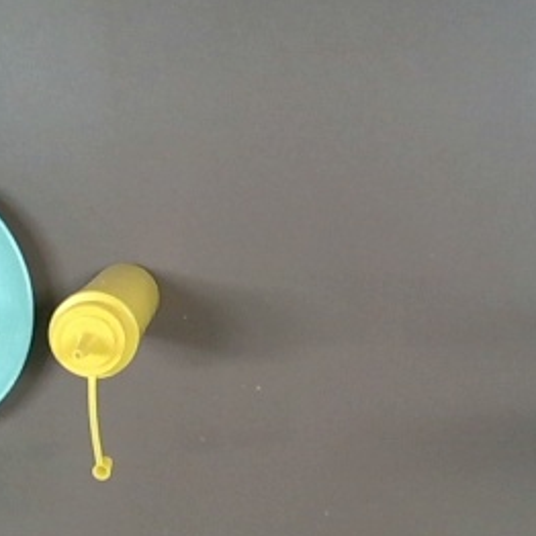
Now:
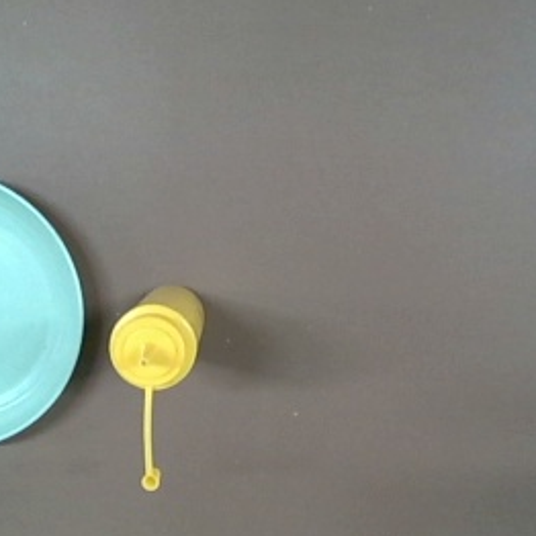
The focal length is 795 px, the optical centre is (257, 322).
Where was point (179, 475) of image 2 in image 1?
[143, 456]
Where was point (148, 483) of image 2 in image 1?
[99, 473]
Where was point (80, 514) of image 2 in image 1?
[48, 499]
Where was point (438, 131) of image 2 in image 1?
[390, 89]
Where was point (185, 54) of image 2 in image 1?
[120, 20]
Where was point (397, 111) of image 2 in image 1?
[346, 69]
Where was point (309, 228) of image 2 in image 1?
[261, 196]
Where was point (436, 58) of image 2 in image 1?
[384, 10]
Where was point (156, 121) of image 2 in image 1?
[95, 93]
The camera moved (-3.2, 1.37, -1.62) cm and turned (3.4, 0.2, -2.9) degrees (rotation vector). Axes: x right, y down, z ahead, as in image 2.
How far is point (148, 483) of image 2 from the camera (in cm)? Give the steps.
In image 1: (99, 473)
Lens distortion: small
Corrected for the turn = (99, 473) rotated by (-3.4, -0.2, 2.9) degrees = (85, 514)
Disparity in x = 85 - 148 = -63 px
Pixels from centre = 85 - 257 = -172 px
Depth = (focal length * move right - pixels from centre * move ahead) / disparity = (795 * (-3.2) - (-172) * (-1.62)) / (-63) = (-2544 - 278.64) / (-63) = -2822.64 / (-63) = 44.8 cm
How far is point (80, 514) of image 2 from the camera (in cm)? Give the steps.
In image 1: (48, 499)
Lens distortion: small
Corrected for the turn = (48, 499) rotated by (-3.4, -0.2, 2.9) degrees = (32, 538)
Disparity in x = 32 - 80 = -48 px
Pixels from centre = 32 - 257 = -225 px
Depth = (focal length * move right - pixels from centre * move ahead) / disparity = (795 * (-3.2) - (-225) * (-1.62)) / (-48) = (-2544 - 364.5) / (-48) = -2908.5 / (-48) = 60.6 cm
